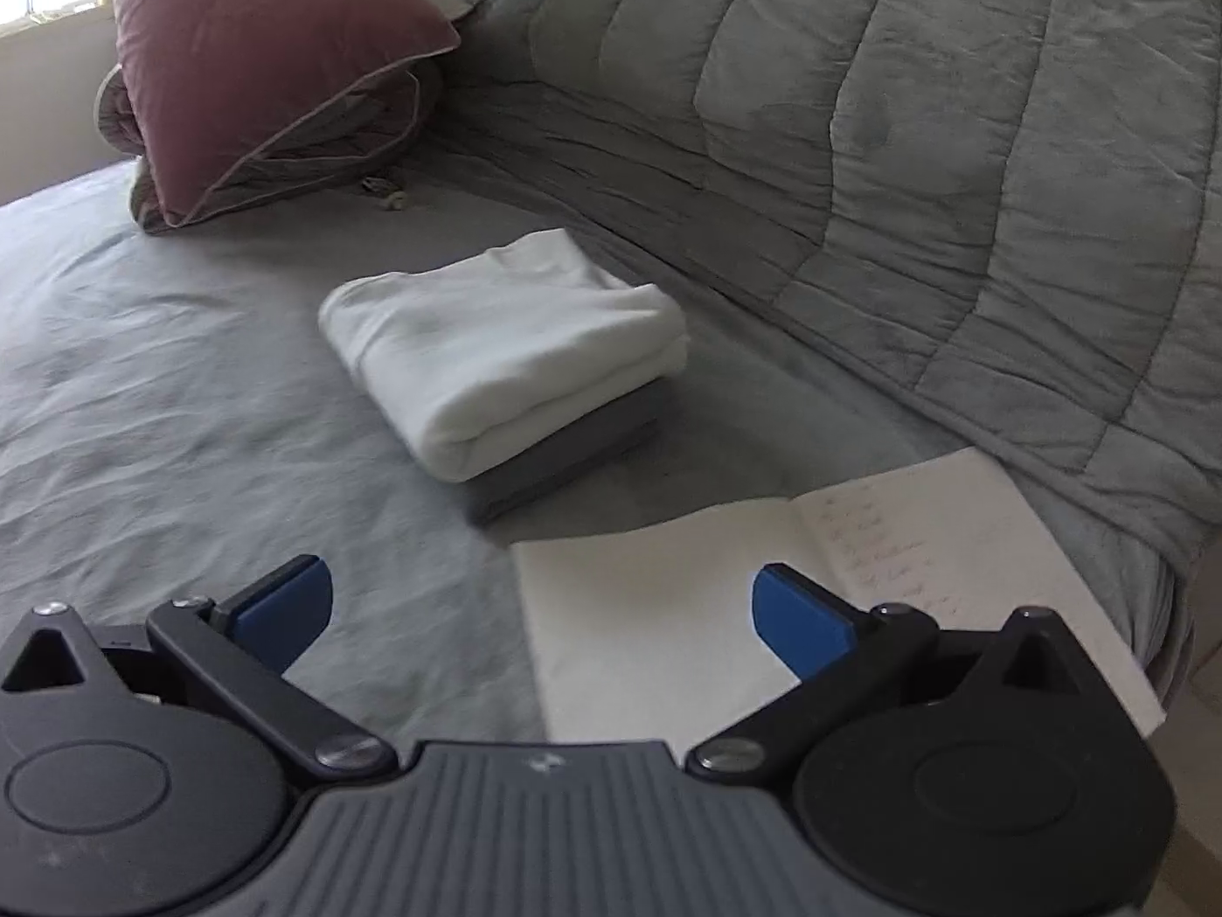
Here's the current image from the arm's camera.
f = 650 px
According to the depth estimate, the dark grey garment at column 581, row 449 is 37.0 centimetres from the camera.
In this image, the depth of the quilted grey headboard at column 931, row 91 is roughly 35.0 centimetres.
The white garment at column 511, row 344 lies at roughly 35.4 centimetres from the camera.
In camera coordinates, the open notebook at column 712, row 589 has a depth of 30.2 centimetres.
